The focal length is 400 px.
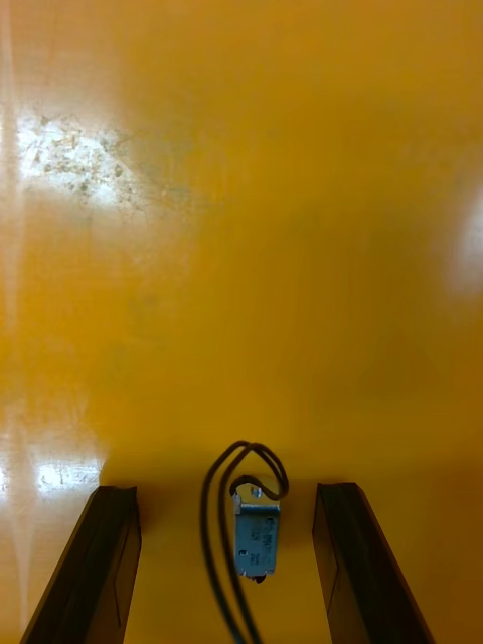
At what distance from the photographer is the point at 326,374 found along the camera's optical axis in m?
0.10

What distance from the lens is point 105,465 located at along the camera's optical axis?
98 mm

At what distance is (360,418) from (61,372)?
0.07 m

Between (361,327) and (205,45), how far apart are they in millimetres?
68

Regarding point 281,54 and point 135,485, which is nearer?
point 281,54

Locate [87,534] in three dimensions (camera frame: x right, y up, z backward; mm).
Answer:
(-30, -47, -82)

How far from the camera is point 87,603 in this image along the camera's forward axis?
6.8cm

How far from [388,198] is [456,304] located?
0.03 m

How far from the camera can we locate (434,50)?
0.08m

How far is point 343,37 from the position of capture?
3.02 inches

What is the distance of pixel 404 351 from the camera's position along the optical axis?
94mm

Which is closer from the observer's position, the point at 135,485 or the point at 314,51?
the point at 314,51

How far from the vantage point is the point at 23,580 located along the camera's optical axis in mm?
105

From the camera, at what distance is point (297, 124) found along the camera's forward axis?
8.0 centimetres

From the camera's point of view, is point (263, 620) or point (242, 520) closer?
point (242, 520)

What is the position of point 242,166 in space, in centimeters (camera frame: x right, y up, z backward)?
(0.2, 3.0, -8.2)

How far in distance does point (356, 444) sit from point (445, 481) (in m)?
0.03
